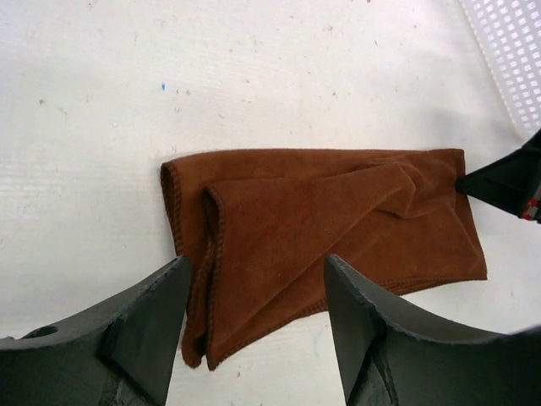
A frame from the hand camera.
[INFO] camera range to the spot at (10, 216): 19 centimeters
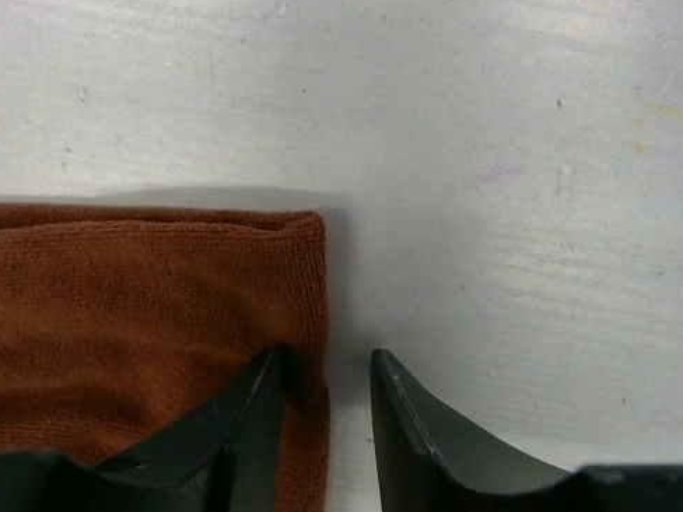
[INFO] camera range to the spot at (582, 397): 15 centimeters
